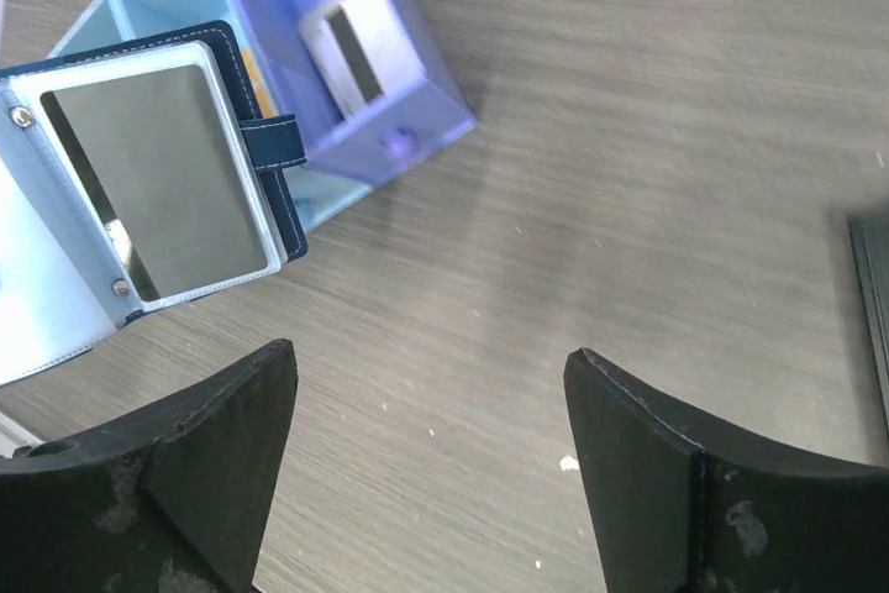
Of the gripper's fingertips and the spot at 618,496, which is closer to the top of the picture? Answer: The gripper's fingertips are closer to the top edge than the spot at 618,496.
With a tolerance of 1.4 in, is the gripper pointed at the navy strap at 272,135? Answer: No.
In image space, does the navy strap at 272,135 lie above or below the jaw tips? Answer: The navy strap at 272,135 appears above the jaw tips in the photo.
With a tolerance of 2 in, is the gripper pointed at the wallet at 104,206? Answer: No.
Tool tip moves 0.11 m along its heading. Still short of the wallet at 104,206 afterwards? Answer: No.
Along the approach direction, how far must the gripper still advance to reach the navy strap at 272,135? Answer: 10.1 cm ahead.
